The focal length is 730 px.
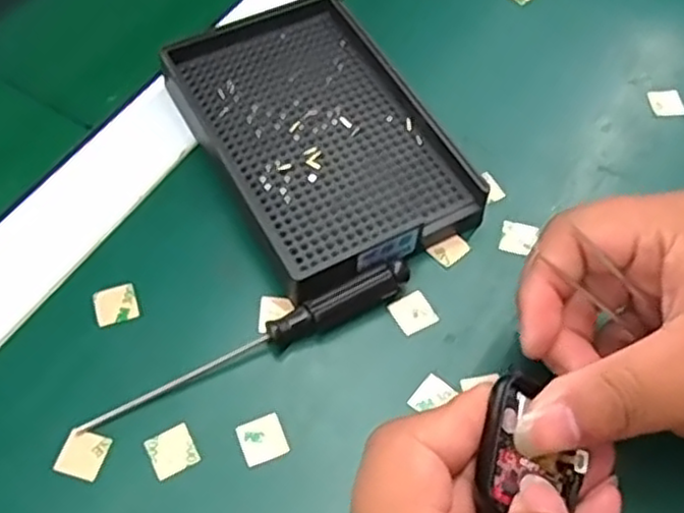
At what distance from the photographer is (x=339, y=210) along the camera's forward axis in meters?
0.298

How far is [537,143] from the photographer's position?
0.338 m

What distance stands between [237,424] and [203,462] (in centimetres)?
1.7

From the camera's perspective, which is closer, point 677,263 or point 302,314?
point 677,263

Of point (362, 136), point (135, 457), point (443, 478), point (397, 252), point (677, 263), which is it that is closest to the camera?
point (443, 478)

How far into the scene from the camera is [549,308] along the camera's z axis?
0.792 feet

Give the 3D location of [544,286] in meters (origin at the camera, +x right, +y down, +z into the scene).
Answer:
(0.067, 0.010, 0.240)

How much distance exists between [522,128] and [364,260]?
11.3 cm

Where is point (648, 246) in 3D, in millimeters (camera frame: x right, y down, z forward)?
(98, -3, 231)

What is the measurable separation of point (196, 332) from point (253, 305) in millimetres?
24

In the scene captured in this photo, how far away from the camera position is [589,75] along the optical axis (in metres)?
0.365

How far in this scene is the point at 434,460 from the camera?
19.5cm

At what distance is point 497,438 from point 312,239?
4.42 inches

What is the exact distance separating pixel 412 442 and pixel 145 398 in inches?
4.53

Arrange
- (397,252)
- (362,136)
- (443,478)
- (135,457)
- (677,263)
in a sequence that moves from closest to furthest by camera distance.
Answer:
(443,478), (677,263), (135,457), (397,252), (362,136)

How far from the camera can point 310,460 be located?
258mm

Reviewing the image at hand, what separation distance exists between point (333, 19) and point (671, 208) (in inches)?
7.49

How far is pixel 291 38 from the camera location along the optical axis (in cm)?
34.8

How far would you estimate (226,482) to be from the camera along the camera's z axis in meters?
0.253

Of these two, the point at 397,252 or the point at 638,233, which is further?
the point at 397,252

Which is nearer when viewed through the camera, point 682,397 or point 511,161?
point 682,397

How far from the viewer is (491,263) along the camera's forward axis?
302 millimetres

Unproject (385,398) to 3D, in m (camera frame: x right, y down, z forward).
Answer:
(0.016, 0.053, 0.271)
